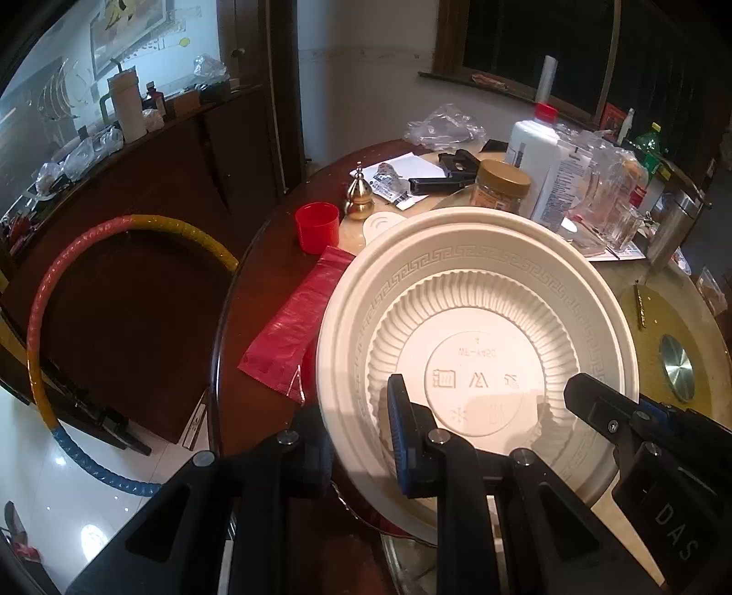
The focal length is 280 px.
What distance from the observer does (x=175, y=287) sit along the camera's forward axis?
2.607 feet

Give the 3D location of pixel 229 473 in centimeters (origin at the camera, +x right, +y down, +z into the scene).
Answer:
(-3.9, 4.8, 6.5)

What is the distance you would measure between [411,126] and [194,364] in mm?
1060

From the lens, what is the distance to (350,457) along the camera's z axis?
2.94 inches

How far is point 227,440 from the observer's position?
0.20 m

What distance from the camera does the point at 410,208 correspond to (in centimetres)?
40.1

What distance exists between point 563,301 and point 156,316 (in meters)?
1.00

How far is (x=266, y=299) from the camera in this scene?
292 millimetres

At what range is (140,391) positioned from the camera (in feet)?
2.27

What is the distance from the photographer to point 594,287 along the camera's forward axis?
0.345 feet

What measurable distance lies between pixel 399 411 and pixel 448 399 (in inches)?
1.76

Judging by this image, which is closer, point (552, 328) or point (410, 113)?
point (552, 328)

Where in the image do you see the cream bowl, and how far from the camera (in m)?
[476, 348], 0.137 m

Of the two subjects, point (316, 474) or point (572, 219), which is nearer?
point (316, 474)

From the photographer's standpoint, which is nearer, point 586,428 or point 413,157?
point 586,428

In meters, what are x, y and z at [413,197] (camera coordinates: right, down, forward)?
(0.079, -0.177, 0.413)

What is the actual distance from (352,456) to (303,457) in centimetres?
1.4

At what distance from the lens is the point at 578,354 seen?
0.12 m
